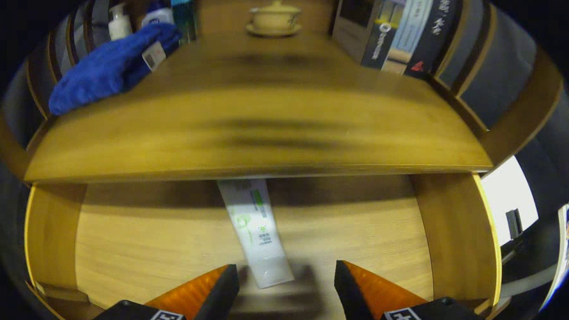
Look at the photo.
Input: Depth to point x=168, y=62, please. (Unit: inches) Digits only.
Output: 8.5
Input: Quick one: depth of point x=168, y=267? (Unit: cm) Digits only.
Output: 16.8
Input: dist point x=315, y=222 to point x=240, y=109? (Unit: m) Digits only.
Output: 0.152
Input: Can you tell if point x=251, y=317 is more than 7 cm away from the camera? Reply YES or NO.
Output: YES
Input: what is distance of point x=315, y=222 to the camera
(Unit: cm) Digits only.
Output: 21.1
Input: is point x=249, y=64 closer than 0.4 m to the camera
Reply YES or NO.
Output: YES
